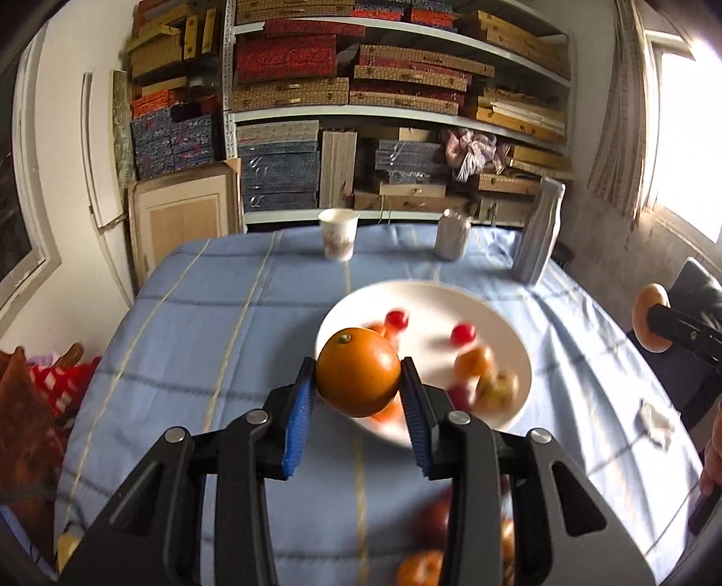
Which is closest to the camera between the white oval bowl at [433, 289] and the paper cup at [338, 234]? white oval bowl
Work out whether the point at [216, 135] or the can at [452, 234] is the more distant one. point at [216, 135]
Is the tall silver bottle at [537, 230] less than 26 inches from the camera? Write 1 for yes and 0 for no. 1
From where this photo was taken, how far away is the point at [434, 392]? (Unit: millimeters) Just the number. 93
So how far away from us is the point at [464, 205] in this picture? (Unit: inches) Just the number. 53.8
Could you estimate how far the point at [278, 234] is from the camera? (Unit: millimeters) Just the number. 589
